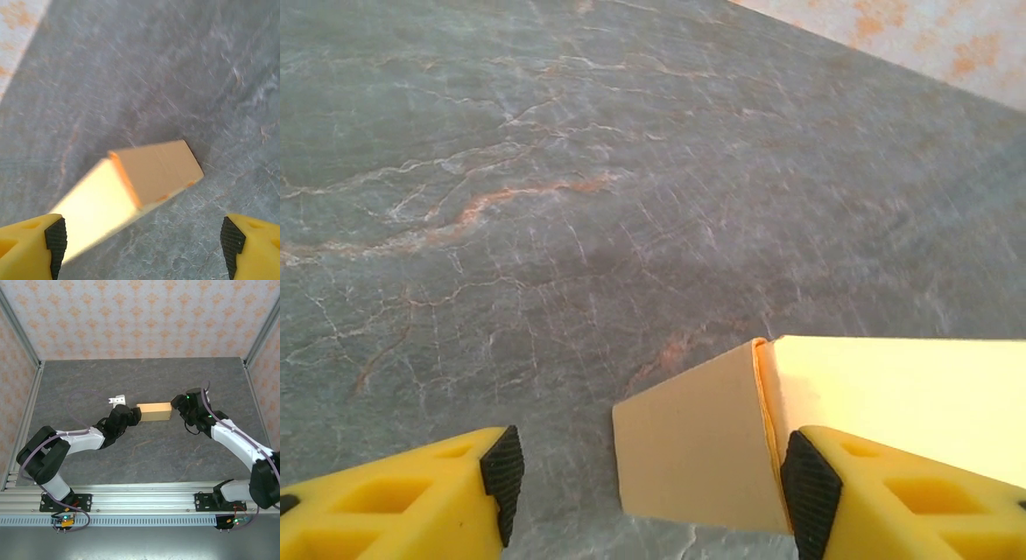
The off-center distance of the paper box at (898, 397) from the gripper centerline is 2.3 inches right.
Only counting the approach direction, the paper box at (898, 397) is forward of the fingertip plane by 0.7 inches.
